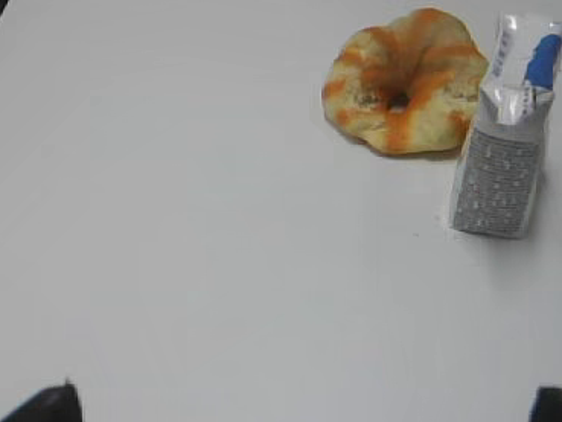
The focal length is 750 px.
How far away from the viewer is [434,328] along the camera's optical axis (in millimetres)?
387

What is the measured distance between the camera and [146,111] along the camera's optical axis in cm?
50.4

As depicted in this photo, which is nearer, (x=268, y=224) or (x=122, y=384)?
(x=122, y=384)

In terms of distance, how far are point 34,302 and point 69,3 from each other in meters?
0.279

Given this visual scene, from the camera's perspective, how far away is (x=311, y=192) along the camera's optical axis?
453 mm

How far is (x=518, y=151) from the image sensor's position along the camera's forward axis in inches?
14.32

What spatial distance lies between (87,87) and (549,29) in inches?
11.95

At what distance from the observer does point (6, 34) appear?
1.851 feet

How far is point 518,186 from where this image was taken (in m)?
0.385

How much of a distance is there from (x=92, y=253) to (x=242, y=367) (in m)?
0.116

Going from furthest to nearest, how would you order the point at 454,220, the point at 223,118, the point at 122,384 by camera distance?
the point at 223,118, the point at 454,220, the point at 122,384

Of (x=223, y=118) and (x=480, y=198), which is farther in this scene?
(x=223, y=118)

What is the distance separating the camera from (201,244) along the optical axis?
0.429 m

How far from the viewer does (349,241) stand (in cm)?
42.7

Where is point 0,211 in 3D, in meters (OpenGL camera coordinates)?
(-0.167, 0.000, -0.449)

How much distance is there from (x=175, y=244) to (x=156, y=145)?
0.276 feet

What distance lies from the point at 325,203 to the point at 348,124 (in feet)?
0.192

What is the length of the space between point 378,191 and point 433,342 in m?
0.108

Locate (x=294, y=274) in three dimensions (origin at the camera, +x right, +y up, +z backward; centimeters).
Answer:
(0.8, -3.6, -41.2)

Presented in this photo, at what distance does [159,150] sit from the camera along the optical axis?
48.0 cm

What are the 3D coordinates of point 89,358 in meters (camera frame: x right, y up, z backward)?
(-0.098, -0.076, -0.381)

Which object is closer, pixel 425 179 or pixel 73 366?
pixel 73 366

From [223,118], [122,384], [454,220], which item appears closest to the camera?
[122,384]
